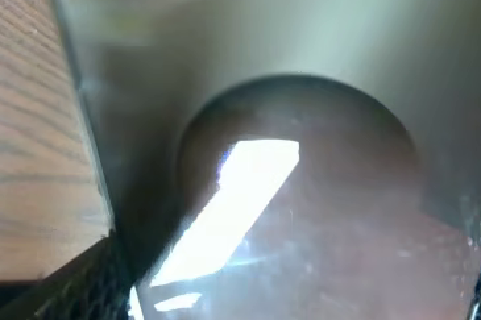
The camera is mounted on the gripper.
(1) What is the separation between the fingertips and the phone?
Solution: 5.5 cm
